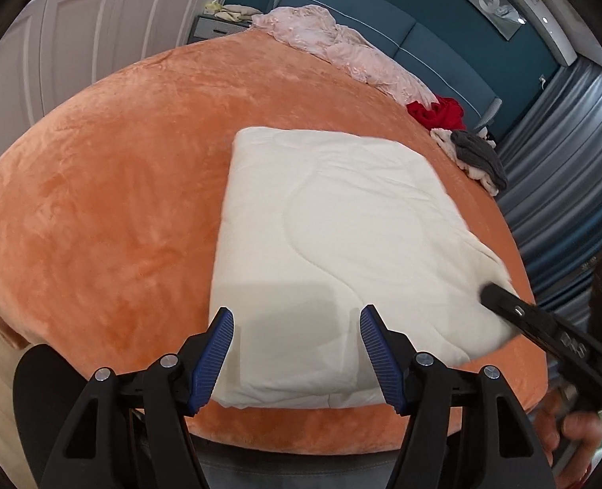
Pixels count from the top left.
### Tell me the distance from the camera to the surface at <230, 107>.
approximately 395 millimetres

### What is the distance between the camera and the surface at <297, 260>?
approximately 149 millimetres

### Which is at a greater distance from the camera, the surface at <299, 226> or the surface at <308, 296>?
the surface at <299, 226>

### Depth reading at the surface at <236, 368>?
approximately 108 millimetres

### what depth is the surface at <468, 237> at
approximately 177 millimetres

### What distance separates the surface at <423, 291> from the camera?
approximately 152 millimetres

